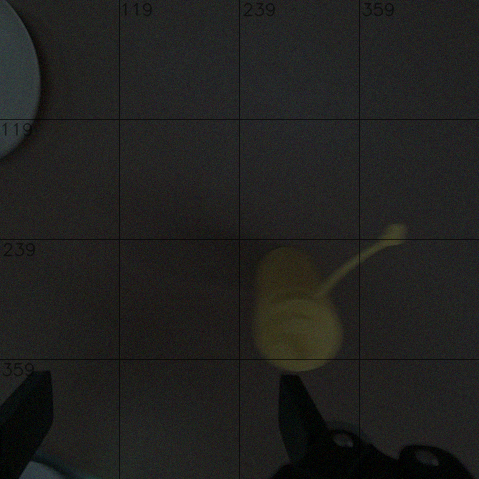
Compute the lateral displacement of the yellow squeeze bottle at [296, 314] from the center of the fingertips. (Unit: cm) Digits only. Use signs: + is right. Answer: +8.8
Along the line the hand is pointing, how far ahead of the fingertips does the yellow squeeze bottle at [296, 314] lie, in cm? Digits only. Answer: 12.4
